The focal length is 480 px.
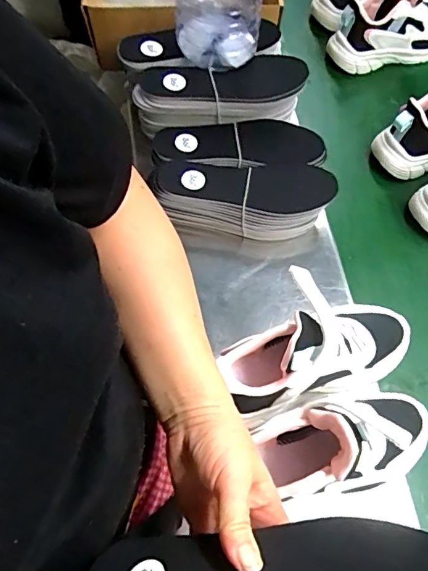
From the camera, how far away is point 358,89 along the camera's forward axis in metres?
0.792

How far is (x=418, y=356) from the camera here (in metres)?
0.570

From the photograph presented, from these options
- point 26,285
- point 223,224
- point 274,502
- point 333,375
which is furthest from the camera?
point 223,224

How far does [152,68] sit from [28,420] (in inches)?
19.85

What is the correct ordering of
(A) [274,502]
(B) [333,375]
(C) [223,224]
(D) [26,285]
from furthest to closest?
(C) [223,224] > (B) [333,375] > (A) [274,502] > (D) [26,285]

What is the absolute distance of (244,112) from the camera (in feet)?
2.004

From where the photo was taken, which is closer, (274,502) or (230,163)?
(274,502)

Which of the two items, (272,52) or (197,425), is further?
(272,52)

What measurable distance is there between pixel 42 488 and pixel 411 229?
1.852 feet

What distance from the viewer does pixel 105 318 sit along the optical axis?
0.263 m

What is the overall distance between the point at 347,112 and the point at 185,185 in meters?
0.351

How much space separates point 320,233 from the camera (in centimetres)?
61.0

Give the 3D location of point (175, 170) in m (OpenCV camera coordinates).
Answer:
(-0.044, -0.136, 0.580)

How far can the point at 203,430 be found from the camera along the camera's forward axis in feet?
1.012

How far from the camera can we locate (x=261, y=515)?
302 mm

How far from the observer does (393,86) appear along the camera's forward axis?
0.786m

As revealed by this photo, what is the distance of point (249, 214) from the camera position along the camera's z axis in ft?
1.847

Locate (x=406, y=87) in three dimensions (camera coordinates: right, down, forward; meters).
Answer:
(0.320, -0.327, 0.784)

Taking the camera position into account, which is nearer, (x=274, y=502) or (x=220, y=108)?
(x=274, y=502)

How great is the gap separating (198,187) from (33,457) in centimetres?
40.2

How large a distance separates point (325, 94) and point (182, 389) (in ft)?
2.076

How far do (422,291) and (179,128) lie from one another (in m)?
0.371

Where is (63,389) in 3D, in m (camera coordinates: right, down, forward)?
(-0.072, 0.050, 0.237)
